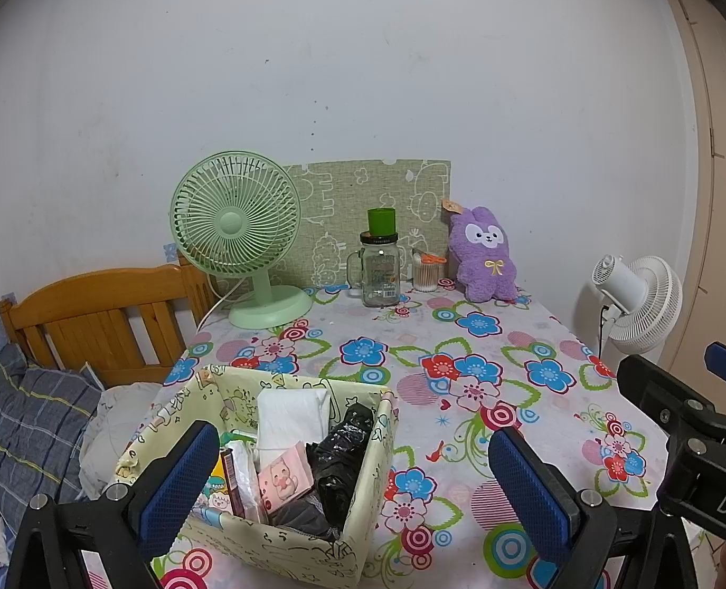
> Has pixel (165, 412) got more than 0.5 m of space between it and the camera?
No
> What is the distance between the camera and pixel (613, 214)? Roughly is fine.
About 0.74 m
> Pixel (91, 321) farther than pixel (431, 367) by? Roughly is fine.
About 0.23 m
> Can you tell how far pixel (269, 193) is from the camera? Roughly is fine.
About 0.46 m
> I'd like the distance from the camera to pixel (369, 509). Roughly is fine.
About 0.17 m
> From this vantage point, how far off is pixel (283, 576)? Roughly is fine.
About 0.18 m
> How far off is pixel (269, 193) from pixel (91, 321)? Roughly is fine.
About 0.70 m
